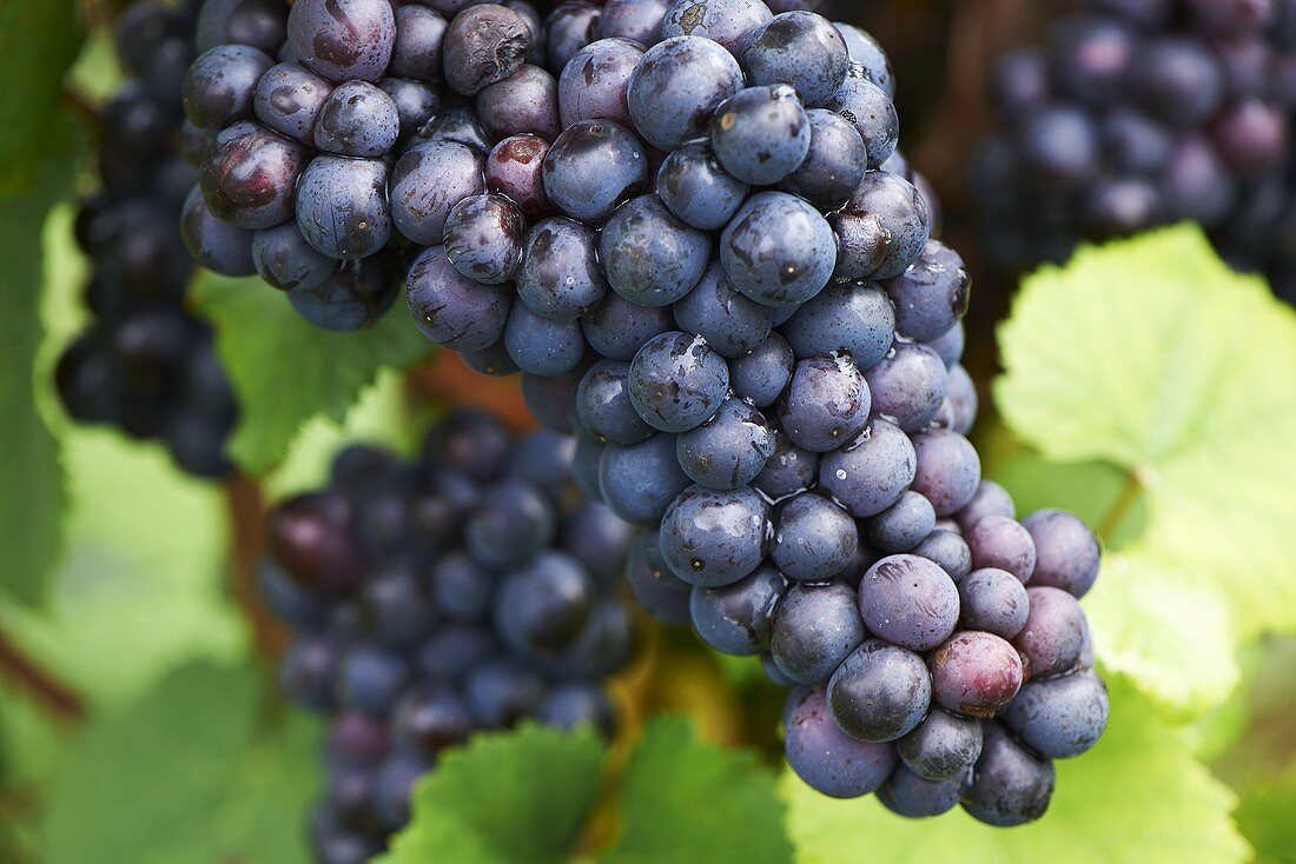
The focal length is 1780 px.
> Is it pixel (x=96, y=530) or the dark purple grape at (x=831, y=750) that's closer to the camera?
dark purple grape at (x=831, y=750)
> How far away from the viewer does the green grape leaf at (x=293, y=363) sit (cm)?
25.9
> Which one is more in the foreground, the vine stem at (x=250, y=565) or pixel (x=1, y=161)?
pixel (x=1, y=161)
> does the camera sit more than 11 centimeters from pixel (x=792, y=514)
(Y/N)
Y
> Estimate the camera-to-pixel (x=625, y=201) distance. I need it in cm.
20.4
